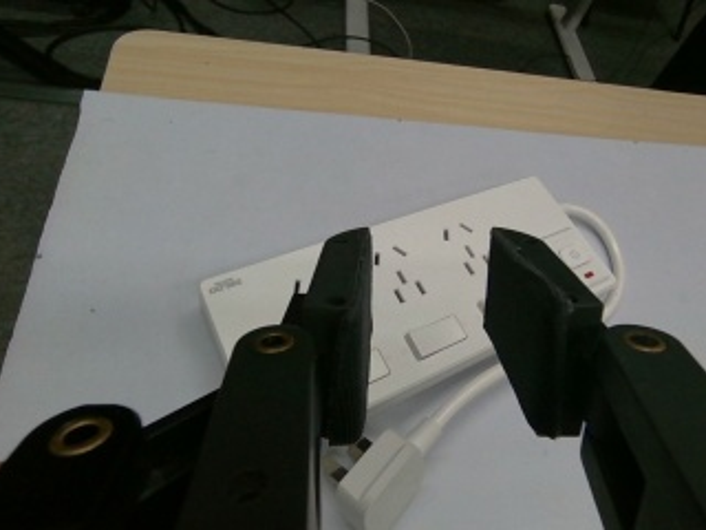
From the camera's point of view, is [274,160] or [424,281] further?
[274,160]

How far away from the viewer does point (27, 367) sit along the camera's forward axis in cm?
22.2

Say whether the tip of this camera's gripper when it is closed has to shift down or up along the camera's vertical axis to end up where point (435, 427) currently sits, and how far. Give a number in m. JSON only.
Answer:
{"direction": "down", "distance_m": 0.064}

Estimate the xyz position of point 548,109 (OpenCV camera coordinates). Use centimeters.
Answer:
(16.9, -13.5, 40.0)

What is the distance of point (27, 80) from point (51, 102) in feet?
0.299

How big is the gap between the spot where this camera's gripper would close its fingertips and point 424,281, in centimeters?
13.2

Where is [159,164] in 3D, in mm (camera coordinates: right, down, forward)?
(-111, -58, 289)

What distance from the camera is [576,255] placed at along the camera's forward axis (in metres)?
0.262

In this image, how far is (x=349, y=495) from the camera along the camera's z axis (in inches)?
7.15

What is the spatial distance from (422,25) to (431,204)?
1335 mm

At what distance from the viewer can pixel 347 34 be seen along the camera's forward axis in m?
1.350

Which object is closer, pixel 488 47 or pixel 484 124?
pixel 484 124

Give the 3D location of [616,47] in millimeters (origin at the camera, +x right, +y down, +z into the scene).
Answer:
(876, -724, 1508)

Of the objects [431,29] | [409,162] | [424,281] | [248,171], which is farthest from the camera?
[431,29]

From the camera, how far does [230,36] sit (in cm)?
132.9

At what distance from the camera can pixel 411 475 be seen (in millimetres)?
197

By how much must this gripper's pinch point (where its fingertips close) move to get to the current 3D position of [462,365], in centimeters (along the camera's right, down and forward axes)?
(3.3, 4.1, 11.6)

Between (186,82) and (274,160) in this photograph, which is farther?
(186,82)

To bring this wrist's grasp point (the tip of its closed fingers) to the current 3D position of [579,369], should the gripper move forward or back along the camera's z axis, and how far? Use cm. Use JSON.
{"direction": "back", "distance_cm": 3.4}

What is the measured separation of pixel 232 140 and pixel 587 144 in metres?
0.260

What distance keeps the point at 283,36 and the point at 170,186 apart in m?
1.229

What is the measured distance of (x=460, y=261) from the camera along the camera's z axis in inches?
9.92

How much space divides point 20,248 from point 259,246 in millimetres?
926

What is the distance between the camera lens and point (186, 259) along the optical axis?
0.259 meters

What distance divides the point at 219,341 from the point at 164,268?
63 mm

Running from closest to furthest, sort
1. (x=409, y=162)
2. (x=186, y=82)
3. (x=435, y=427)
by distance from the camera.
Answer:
(x=435, y=427), (x=409, y=162), (x=186, y=82)

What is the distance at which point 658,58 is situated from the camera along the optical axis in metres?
1.519
